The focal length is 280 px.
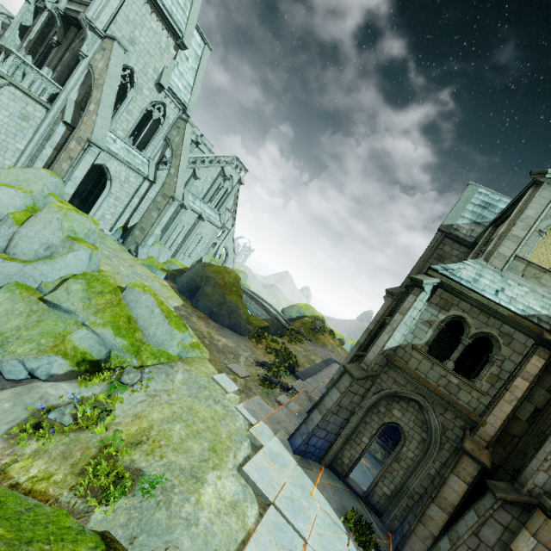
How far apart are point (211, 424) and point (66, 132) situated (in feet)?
65.2

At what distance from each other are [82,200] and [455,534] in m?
31.0

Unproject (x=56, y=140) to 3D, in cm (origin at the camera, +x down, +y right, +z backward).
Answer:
(-850, -1382, -1738)

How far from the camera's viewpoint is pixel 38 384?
316 inches

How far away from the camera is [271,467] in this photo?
8.67 meters

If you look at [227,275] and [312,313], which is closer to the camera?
[227,275]

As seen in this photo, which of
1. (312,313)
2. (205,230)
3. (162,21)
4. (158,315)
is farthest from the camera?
(312,313)

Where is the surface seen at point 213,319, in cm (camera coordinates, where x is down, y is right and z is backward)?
(314, -442, -1950)

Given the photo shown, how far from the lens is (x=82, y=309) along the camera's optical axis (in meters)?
11.0

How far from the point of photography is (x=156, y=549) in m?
5.09

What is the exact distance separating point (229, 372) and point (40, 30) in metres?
27.4

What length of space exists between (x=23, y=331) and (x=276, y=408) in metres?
10.6

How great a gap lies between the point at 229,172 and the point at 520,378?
31.2 metres

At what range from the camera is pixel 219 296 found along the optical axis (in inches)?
796

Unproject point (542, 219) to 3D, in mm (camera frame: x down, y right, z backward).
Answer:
(-2149, 10188, -10500)

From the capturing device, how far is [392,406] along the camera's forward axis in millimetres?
10289

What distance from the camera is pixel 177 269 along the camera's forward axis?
2555cm

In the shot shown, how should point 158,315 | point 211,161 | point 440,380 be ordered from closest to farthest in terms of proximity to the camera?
point 440,380 → point 158,315 → point 211,161

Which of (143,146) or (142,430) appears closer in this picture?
(142,430)

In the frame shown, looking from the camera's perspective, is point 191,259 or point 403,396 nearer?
point 403,396

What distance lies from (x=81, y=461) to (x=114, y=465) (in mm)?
867

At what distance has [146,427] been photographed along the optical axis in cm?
788

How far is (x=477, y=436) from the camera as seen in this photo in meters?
8.87
